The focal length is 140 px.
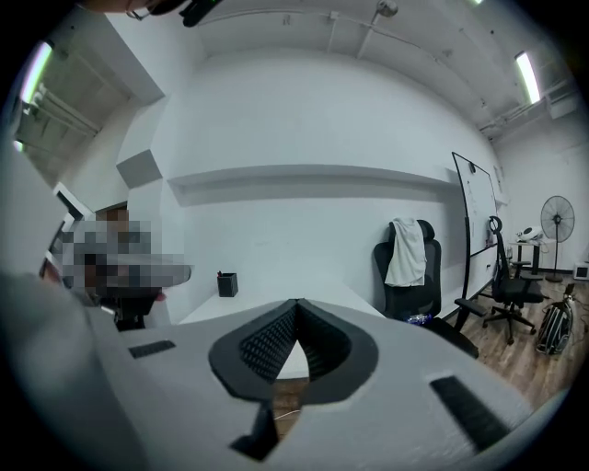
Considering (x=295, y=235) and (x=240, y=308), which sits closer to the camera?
(x=240, y=308)

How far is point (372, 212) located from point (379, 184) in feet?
0.792

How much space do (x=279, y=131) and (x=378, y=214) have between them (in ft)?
2.920

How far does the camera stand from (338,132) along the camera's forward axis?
76.5 cm

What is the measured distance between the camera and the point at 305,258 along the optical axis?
0.882 meters

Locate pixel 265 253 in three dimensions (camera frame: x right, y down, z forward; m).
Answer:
(-0.191, 0.131, 0.862)

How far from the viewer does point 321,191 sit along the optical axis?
90.8 centimetres

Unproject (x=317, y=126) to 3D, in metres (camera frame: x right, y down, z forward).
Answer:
(0.142, -0.681, 0.756)

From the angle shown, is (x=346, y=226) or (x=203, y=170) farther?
(x=346, y=226)

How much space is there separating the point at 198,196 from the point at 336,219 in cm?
97.1

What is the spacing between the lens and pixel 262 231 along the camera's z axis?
0.867m

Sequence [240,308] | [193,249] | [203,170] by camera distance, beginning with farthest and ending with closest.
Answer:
[193,249], [203,170], [240,308]

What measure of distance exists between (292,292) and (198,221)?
777 mm

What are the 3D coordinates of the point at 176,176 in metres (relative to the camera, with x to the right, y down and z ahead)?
(-0.747, -0.355, 0.674)

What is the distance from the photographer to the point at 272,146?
727 mm

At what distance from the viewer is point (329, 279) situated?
891mm

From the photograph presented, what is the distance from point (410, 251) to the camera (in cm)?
74.4

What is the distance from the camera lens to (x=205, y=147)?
0.694 metres

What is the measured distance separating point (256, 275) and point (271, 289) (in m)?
0.129

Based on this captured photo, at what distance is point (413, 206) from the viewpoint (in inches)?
38.28

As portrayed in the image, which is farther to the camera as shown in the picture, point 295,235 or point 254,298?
point 295,235

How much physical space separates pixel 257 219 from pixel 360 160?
75.4 cm

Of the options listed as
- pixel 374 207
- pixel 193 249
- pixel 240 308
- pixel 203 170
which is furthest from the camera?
pixel 374 207
